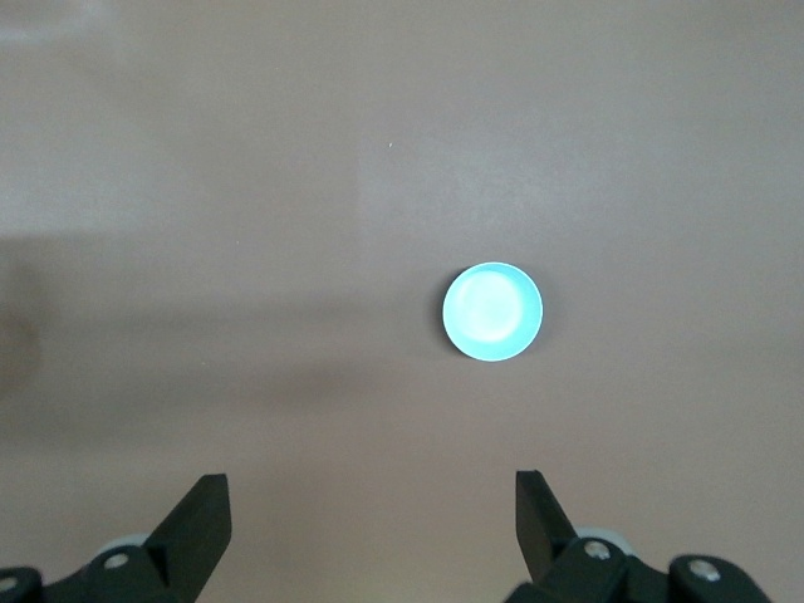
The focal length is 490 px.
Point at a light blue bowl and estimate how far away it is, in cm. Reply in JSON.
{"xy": [493, 302], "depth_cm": 62.2}
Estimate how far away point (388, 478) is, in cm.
66.4
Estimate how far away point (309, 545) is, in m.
0.68
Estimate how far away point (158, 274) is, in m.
0.63
